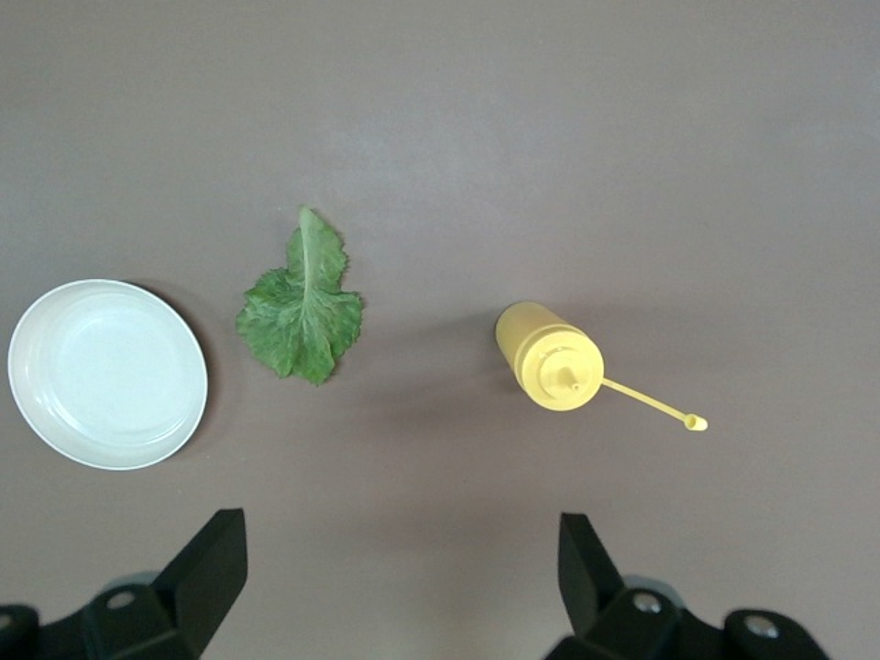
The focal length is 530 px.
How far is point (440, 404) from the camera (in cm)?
56.6
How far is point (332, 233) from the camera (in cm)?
52.5
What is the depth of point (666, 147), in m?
0.519
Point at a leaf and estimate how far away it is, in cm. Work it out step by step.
Pixel: (297, 323)
Edge pixels: (268, 366), (343, 251)
Apparent size = sqrt((343 - 268)**2 + (366 - 251)**2) = 137 px
Real size ~ 14.1 cm
Depth = focal length * real size / apparent size = 530 * 14.1 / 137 = 54.5 cm
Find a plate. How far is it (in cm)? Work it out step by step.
Pixel: (107, 374)
Edge pixels: (36, 302), (179, 446)
Apparent size = sqrt((179 - 36)**2 + (446 - 302)**2) = 203 px
Real size ~ 19.9 cm
Depth = focal length * real size / apparent size = 530 * 19.9 / 203 = 52.0 cm
